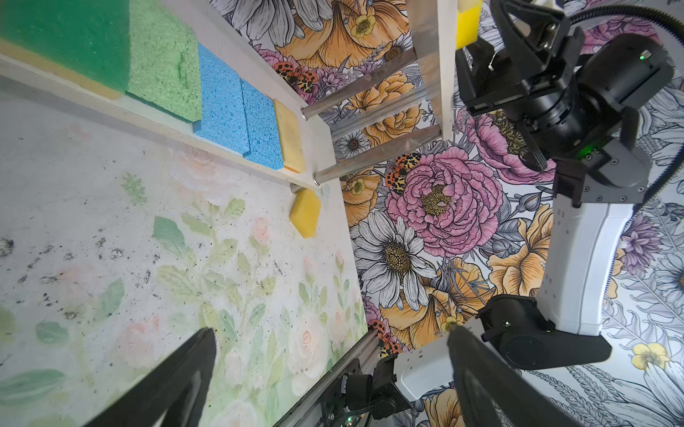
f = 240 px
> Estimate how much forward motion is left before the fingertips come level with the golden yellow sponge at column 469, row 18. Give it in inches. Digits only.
7.7
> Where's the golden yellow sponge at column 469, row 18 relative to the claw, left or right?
right
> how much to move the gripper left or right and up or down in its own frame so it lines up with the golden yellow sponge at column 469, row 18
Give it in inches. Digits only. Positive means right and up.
[4.9, 5.2]
